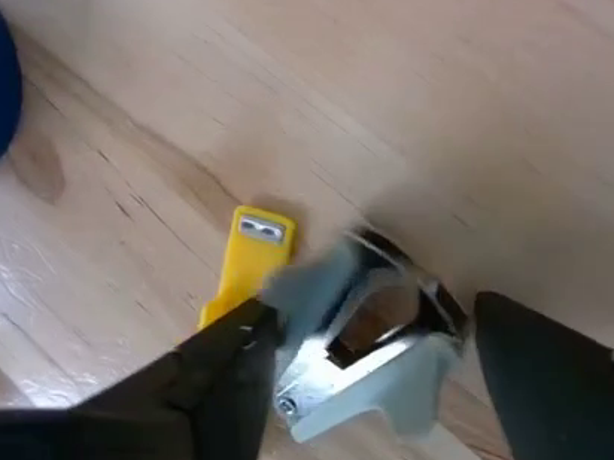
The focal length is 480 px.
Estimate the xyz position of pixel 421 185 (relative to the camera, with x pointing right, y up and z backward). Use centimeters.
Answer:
(2.4, 0.9, -9.9)

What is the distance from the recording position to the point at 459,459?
0.102m

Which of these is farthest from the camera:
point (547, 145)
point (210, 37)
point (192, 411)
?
point (210, 37)

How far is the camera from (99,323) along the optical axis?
0.430 feet

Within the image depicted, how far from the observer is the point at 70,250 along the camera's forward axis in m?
0.131

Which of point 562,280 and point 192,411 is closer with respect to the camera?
point 192,411

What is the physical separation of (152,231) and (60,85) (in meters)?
0.045

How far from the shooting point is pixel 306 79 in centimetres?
10.4

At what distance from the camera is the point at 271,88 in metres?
0.107

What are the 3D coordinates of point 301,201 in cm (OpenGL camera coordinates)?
(-0.1, 0.6, -10.8)

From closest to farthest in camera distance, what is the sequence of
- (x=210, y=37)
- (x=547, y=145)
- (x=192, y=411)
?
(x=192, y=411)
(x=547, y=145)
(x=210, y=37)

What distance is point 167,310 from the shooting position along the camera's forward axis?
0.123 metres

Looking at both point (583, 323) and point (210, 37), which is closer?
point (583, 323)

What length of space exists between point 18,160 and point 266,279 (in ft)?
0.260

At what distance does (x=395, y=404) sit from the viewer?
0.312ft

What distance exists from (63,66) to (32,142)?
0.022 m

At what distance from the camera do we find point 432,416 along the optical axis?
0.323 ft

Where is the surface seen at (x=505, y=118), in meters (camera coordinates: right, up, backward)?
(0.039, 0.022, -0.092)

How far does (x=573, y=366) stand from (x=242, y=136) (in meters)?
0.080

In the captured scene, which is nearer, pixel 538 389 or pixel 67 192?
pixel 538 389

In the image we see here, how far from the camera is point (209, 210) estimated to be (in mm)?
116

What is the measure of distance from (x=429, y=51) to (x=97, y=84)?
81mm

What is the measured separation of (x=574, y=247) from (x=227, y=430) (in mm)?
71
